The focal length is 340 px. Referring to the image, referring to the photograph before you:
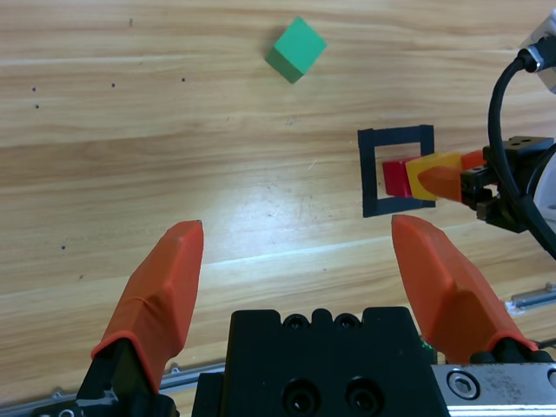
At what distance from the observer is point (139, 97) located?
13.29 inches

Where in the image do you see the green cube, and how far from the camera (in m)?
[295,49], 0.328 m

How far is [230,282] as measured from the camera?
37.9 centimetres

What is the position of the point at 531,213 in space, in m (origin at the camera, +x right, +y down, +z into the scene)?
(0.170, 0.001, 0.226)

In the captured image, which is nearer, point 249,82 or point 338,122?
point 249,82

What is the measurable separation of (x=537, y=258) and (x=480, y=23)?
328 mm

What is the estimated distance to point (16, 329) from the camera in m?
0.33

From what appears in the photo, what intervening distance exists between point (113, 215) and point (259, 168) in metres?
0.16

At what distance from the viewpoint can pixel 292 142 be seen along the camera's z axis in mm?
379

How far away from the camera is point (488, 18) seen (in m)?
0.42

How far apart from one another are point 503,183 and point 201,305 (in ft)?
1.00

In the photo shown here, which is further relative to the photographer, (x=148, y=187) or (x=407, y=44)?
(x=407, y=44)

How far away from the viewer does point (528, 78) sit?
1.451 ft

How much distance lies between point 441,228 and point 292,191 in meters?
0.21

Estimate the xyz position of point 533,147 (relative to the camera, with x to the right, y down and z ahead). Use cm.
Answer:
(19.2, -4.8, 25.2)

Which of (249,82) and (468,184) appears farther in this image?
(249,82)

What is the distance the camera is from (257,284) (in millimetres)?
387

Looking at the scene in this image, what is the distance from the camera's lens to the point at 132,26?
12.96 inches
